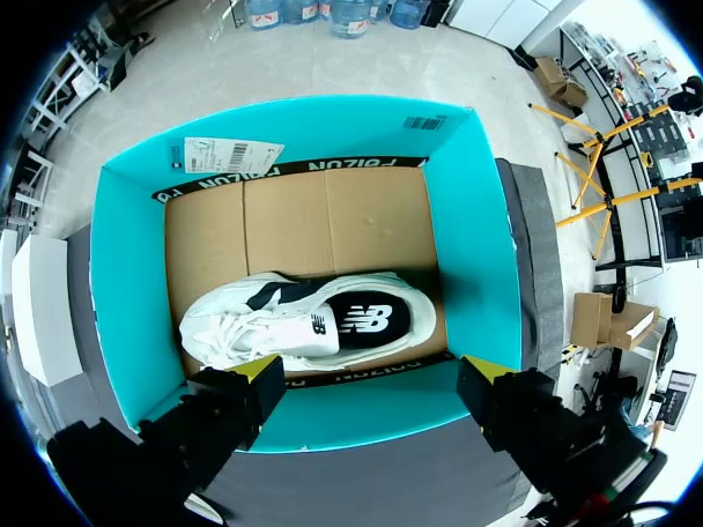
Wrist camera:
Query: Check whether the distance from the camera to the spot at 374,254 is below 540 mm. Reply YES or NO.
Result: YES.
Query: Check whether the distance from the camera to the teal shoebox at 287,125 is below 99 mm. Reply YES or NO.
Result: NO.
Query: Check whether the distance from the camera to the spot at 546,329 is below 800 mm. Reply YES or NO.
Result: YES.
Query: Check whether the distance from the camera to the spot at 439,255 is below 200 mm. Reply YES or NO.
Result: NO.
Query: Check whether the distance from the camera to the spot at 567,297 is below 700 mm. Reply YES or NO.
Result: NO.
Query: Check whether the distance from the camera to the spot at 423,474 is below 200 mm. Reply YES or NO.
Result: NO.
